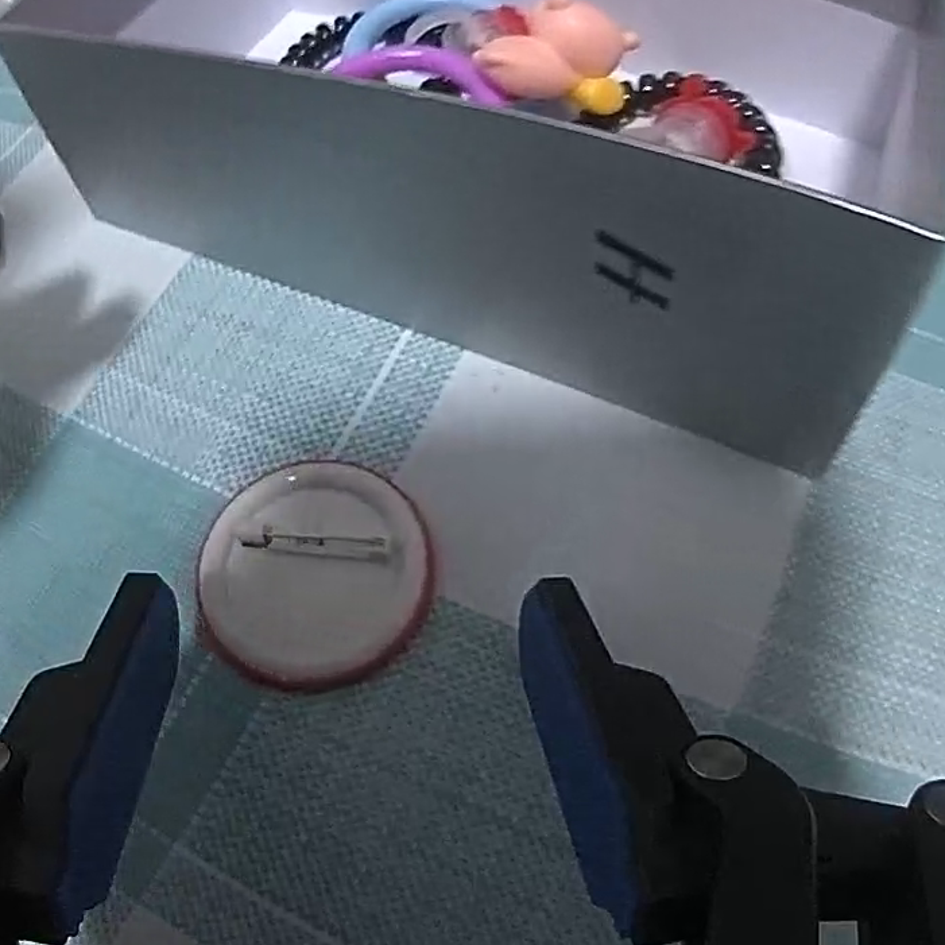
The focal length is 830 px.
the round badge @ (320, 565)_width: 4.1 cm
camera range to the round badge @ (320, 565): 14.1 cm
